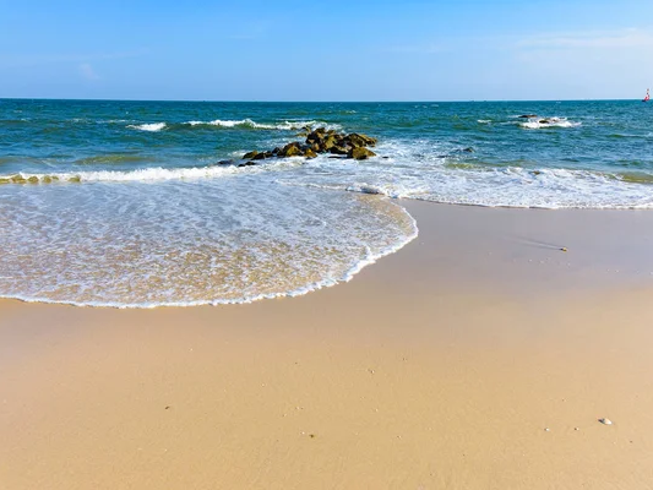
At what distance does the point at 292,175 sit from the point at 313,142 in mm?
7540

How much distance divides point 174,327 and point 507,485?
2964mm

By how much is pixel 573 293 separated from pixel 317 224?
4.05 metres

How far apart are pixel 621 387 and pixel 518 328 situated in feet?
3.35

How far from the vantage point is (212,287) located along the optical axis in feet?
17.6

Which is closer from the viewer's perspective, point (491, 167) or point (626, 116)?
point (491, 167)

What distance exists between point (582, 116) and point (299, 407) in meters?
55.9

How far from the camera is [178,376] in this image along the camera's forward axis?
144 inches

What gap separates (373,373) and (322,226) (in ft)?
14.9

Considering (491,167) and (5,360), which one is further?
(491,167)

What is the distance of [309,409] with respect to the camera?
330 centimetres

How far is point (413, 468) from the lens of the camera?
2794mm

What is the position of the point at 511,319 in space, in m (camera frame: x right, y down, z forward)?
(1.72, 0.69, 4.67)

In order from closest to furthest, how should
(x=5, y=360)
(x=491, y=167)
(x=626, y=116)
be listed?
(x=5, y=360) < (x=491, y=167) < (x=626, y=116)

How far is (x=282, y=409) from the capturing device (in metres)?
3.29

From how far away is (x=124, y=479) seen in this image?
106 inches

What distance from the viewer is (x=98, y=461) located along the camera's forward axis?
9.29 feet

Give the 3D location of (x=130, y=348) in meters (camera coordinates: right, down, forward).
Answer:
(-1.60, 0.84, 4.09)

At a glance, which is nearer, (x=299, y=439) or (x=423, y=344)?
(x=299, y=439)

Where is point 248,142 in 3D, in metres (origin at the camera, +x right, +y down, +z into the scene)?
(-3.98, -5.19, 25.46)

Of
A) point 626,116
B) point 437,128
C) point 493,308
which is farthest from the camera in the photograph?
point 626,116

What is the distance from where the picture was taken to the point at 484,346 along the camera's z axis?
164 inches

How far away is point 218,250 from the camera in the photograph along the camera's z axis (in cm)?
665
